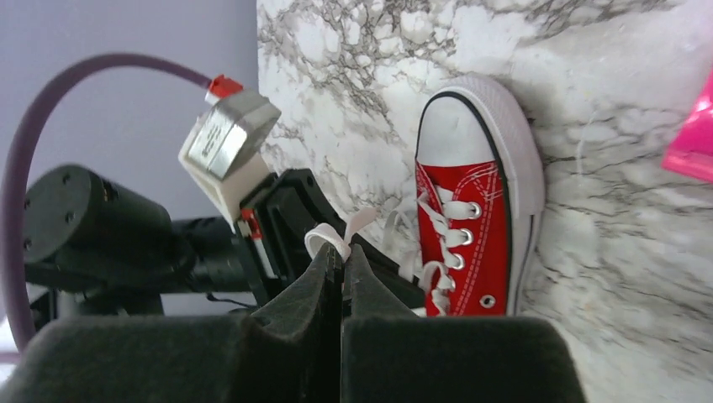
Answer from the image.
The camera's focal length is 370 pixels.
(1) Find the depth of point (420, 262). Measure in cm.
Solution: 32.1
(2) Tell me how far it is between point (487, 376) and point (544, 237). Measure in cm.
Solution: 21.5
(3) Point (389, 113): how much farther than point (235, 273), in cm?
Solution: 9.1
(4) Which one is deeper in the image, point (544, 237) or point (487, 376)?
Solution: point (544, 237)
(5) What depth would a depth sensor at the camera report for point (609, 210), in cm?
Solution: 18.7
